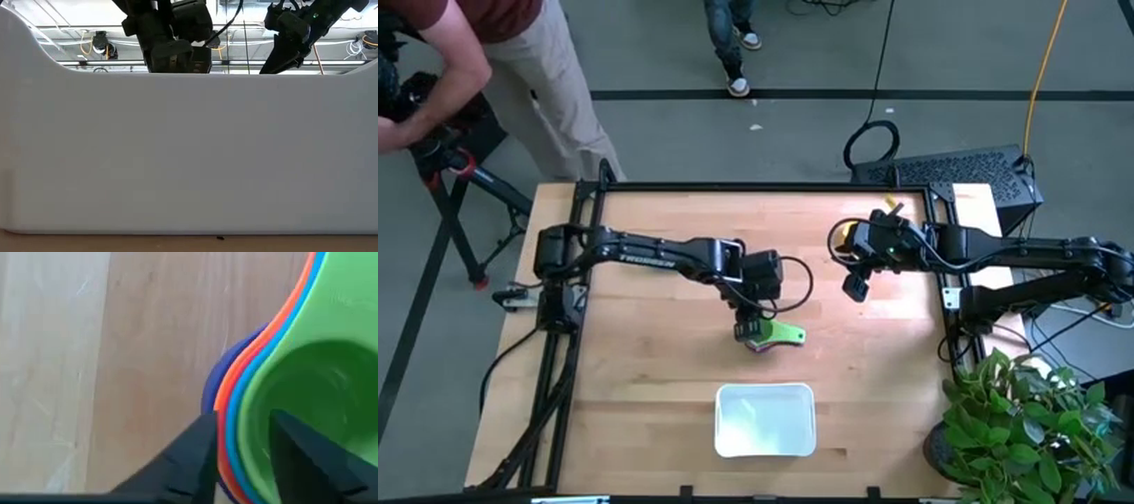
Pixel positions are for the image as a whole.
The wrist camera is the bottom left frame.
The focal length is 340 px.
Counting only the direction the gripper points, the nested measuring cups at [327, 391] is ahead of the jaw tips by 0.030 m.
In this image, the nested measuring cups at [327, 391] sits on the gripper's right.
